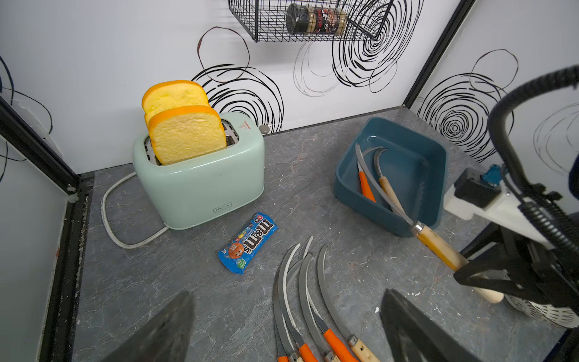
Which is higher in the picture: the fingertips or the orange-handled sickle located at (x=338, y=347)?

The fingertips

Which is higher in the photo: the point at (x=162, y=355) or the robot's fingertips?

The robot's fingertips

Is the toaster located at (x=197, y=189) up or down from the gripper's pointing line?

Down

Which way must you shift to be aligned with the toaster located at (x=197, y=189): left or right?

Left

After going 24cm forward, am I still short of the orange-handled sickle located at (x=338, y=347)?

No

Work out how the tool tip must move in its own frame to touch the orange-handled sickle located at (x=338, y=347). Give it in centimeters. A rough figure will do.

8cm to the right; 28cm down; 12cm forward

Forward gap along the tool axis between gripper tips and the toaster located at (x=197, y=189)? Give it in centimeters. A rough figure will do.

25cm

